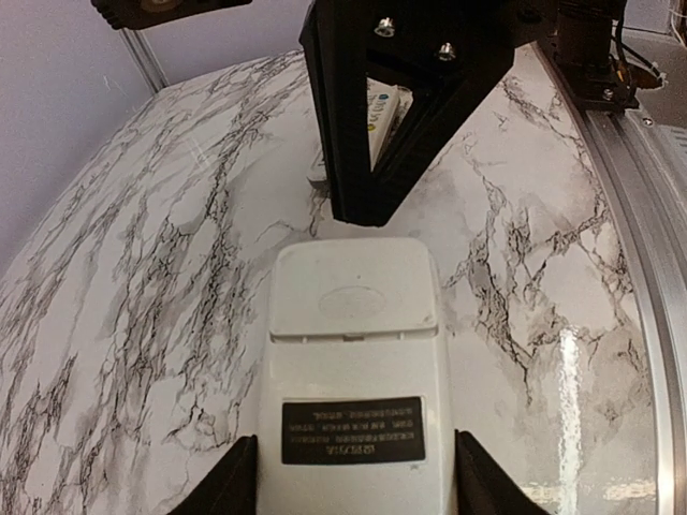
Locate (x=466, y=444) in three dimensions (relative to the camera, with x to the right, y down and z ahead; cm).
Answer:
(3.0, 4.6, 8.1)

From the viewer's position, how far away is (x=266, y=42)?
57.1 cm

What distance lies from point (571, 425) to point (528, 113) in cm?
26.0

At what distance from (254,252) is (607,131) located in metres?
0.303

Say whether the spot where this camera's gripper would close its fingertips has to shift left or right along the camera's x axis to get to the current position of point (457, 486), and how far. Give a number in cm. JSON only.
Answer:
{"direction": "right", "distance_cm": 2.7}

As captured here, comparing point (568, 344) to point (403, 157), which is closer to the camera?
point (403, 157)

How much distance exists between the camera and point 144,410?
18.8cm

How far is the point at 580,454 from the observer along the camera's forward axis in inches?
4.82

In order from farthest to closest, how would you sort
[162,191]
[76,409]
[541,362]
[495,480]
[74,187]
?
[74,187], [162,191], [76,409], [541,362], [495,480]

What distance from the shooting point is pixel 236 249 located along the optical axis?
254 millimetres

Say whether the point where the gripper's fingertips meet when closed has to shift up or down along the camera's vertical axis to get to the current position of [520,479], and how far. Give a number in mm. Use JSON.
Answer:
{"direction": "down", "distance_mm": 38}

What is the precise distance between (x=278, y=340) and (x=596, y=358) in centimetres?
14.9

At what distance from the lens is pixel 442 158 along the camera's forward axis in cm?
26.1

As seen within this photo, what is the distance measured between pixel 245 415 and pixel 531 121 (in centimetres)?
30.6

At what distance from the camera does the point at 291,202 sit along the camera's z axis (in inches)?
10.68

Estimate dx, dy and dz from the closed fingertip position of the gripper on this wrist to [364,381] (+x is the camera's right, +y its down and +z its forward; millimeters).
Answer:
(3, -22, 0)

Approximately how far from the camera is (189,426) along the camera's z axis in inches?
6.93

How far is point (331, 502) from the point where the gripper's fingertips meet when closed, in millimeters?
18

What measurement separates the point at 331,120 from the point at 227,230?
0.191 meters

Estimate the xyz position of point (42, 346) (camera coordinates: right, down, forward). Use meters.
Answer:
(-0.289, 0.076, 0.250)

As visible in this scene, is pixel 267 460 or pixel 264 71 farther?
pixel 264 71

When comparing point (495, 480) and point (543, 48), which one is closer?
point (495, 480)

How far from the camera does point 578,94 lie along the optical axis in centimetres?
26.6

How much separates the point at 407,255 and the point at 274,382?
2.17 inches

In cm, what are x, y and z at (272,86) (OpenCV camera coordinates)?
(-10.6, -24.3, 44.5)

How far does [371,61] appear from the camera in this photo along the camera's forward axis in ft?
0.336

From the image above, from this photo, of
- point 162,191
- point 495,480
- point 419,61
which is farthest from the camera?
point 162,191
